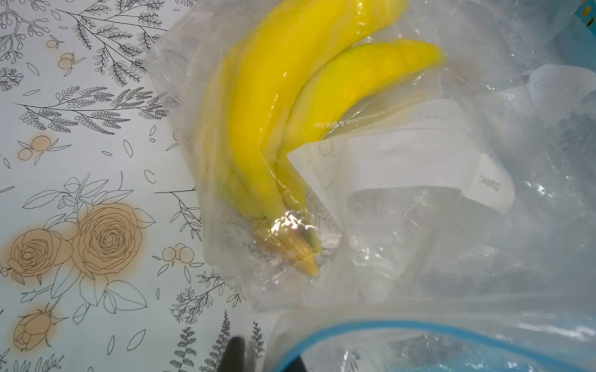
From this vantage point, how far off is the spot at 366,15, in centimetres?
18.6 centimetres
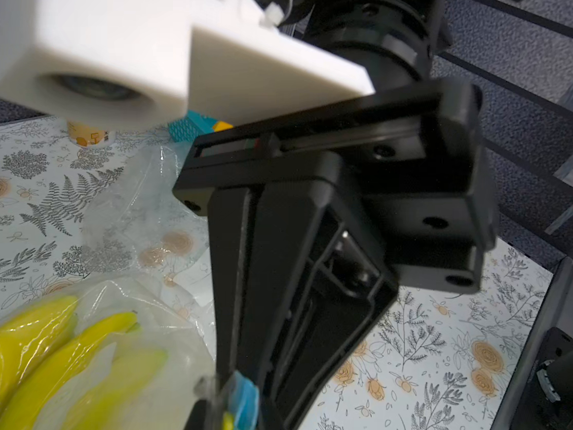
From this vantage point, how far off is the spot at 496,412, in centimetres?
42.1 centimetres
